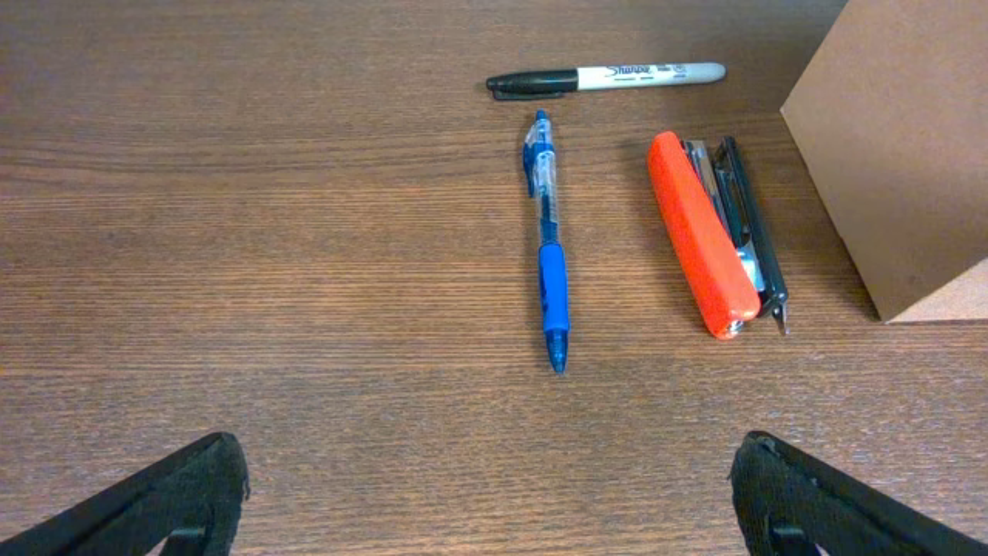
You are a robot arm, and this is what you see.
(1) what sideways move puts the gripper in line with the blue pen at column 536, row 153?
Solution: 2.1 centimeters right.
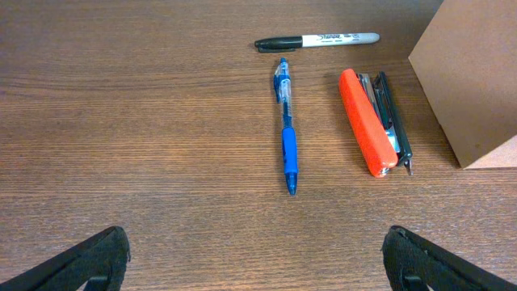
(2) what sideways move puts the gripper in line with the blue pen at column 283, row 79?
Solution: 2.3 centimeters right.
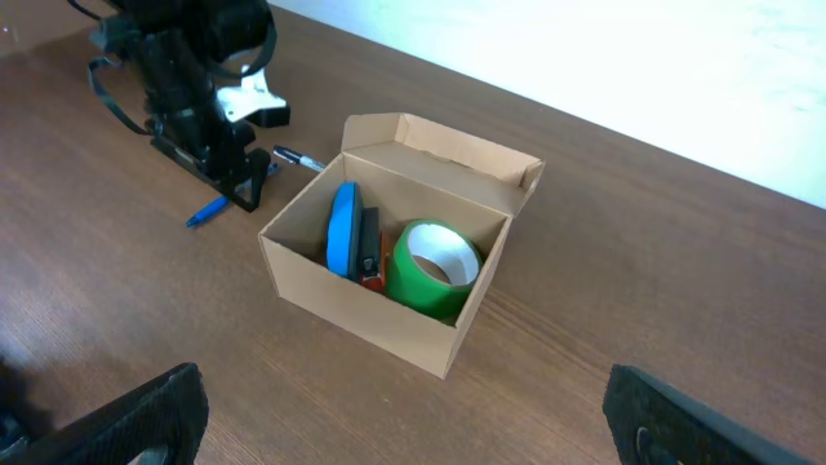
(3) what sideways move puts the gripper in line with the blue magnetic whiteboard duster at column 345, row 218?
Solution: 6.5 centimeters left.
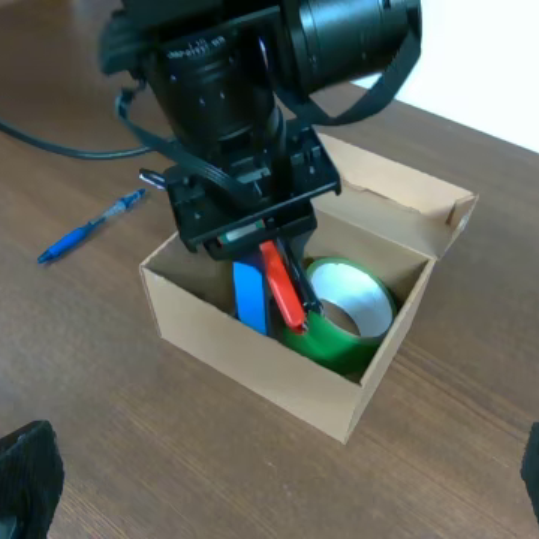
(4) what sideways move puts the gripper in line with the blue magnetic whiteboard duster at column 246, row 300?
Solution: 4.1 centimeters left.
